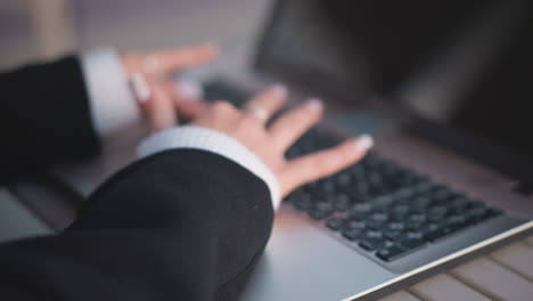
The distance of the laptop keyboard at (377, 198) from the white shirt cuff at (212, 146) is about 135mm.
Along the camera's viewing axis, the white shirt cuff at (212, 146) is 559mm out.
